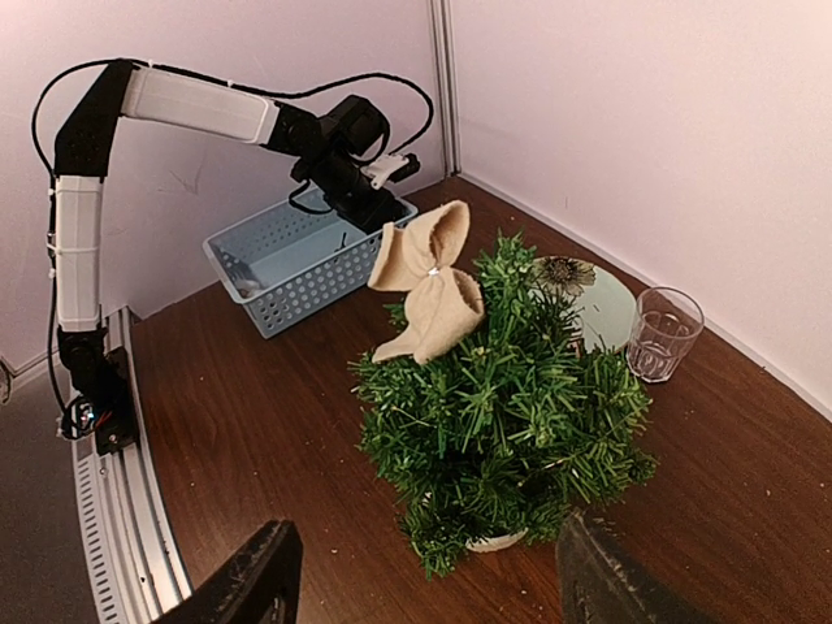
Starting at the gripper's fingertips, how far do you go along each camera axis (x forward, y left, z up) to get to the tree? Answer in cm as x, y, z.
8.4, -3.6, 1.6

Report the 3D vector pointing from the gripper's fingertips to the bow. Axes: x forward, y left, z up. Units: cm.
14.8, 0.0, 6.8

